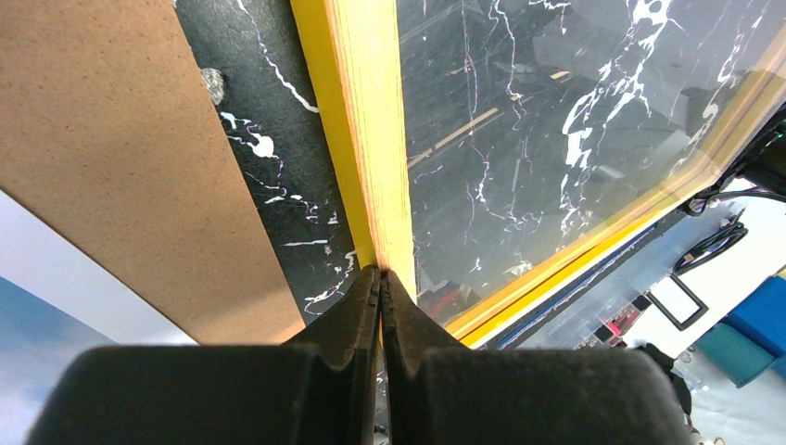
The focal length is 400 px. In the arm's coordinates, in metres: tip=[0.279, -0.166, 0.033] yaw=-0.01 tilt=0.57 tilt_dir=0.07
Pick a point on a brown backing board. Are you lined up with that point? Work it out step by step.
Brown backing board: pixel (119, 166)
Spot straight below the gripper: (356, 244)
Error right in the image ≈ -0.057 m
Error up in the image ≈ 0.068 m
Image right, in the arm's axes = (cos(yaw), sin(yaw)) = (cos(-0.01), sin(-0.01)) = (1.000, -0.010)
Image up, in the arm's axes = (-sin(yaw), cos(yaw)) = (0.010, 1.000)
Move = error right × image right + error up × image up = -0.057 × (1.000, -0.010) + 0.068 × (0.010, 1.000) = (-0.056, 0.069) m
Goal = tip + move = (0.279, -0.166) + (-0.056, 0.069) = (0.223, -0.097) m
Distance to move = √((-0.056)² + 0.069²) = 0.089 m
Lined up (within 0.02 m)? 0.089 ≥ 0.02, so no
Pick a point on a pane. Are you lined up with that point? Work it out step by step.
Pane: pixel (568, 95)
Spot straight below the gripper: (356, 244)
Error right in the image ≈ 0.106 m
Error up in the image ≈ 0.034 m
Image right, in the arm's axes = (cos(yaw), sin(yaw)) = (cos(-0.01), sin(-0.01)) = (1.000, -0.010)
Image up, in the arm's axes = (-sin(yaw), cos(yaw)) = (0.010, 1.000)
Move = error right × image right + error up × image up = 0.106 × (1.000, -0.010) + 0.034 × (0.010, 1.000) = (0.106, 0.033) m
Goal = tip + move = (0.279, -0.166) + (0.106, 0.033) = (0.385, -0.133) m
Distance to move = √(0.106² + 0.033²) = 0.111 m
Lined up (within 0.02 m)? 0.111 ≥ 0.02, so no
